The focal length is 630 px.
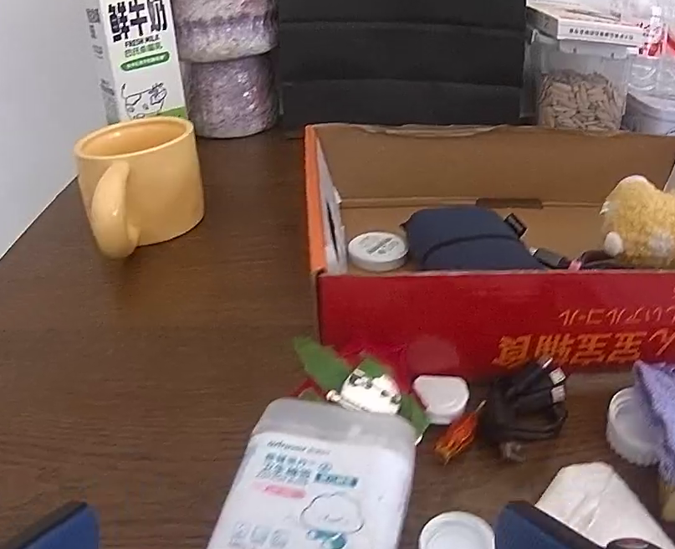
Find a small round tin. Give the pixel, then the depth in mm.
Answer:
(379, 251), 418 mm

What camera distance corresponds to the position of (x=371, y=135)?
1.551ft

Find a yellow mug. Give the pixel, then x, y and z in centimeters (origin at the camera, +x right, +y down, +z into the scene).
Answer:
(143,184), at (-13.9, -6.7, 43.5)

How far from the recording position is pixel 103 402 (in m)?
0.311

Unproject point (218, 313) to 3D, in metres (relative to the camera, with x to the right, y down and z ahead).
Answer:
(-0.073, 0.023, 0.380)

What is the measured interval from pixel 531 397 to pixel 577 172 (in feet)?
0.888

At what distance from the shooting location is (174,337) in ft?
1.180

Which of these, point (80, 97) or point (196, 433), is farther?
point (80, 97)

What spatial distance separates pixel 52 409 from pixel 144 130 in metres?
0.272

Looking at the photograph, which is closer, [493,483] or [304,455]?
[304,455]

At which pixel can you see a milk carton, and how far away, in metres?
(135, 29), 0.559 metres

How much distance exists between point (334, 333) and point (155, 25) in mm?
430

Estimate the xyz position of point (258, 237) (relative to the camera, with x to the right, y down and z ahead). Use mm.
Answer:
(-59, -28, 465)

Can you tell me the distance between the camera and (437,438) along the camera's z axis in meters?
0.284

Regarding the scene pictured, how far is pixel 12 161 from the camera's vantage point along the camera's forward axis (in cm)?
80.7

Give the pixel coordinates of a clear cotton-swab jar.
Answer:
(314, 519)

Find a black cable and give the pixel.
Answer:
[524,418]

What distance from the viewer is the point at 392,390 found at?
10.63 inches

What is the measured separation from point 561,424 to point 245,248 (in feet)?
0.865

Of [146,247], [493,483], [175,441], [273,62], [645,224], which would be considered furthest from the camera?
[273,62]

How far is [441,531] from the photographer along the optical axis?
23.0cm

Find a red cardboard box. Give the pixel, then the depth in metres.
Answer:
[578,322], 0.292 metres

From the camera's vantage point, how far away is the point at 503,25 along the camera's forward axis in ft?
1.945
